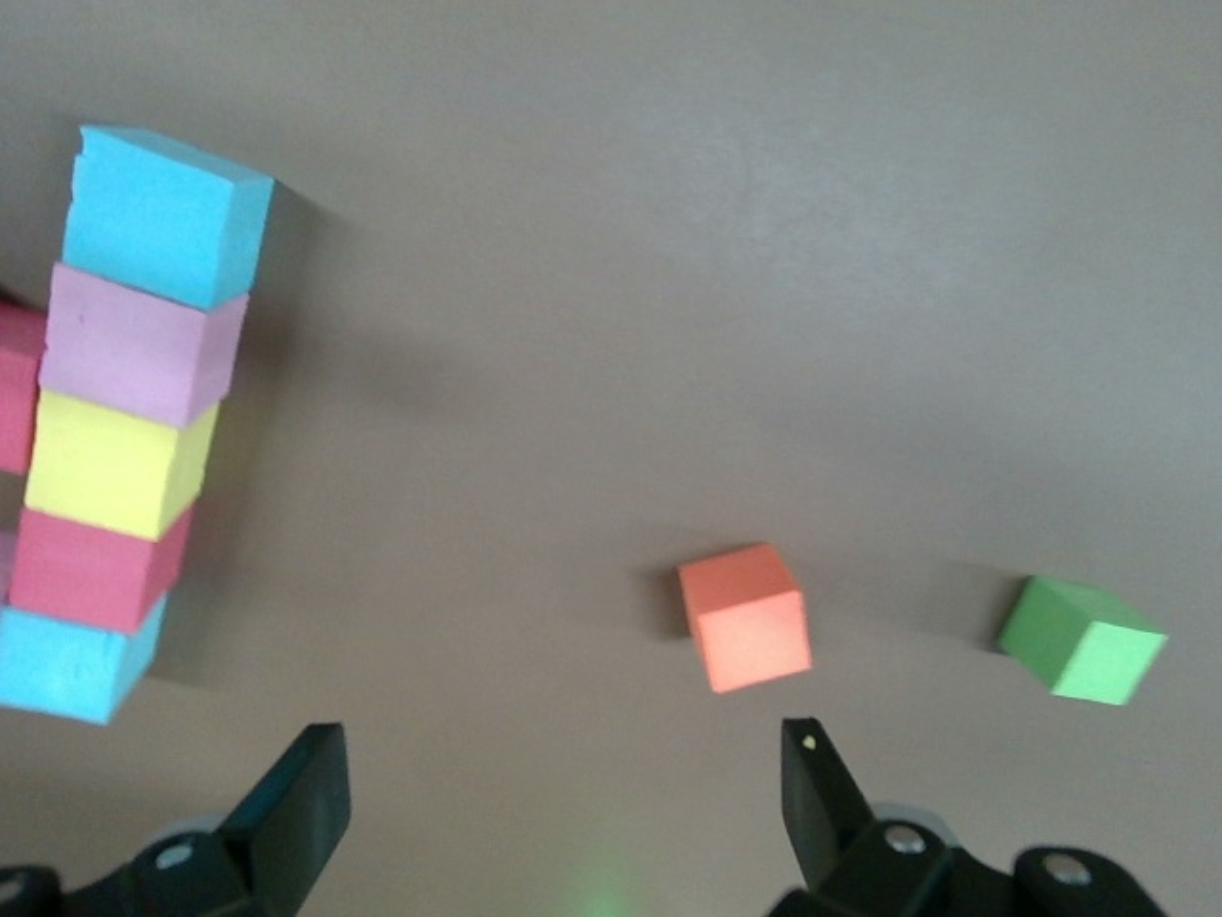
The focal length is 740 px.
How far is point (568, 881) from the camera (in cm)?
58.3
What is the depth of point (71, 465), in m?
0.348
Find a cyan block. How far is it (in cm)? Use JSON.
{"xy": [167, 218], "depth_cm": 31.8}
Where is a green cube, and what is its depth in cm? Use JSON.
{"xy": [1093, 648], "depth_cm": 48.3}
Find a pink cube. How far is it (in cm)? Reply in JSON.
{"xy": [83, 574], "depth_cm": 37.1}
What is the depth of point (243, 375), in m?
0.403
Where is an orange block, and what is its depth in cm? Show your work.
Pixel: (745, 602)
Endpoints: (730, 552), (765, 681)
Apparent span = √((765 - 730)² + (681 - 552)²) = 134 px
True span ≈ 8.2 cm
Depth = focal length · true span / apparent span = 740 · 8.2 / 134 = 45.3 cm
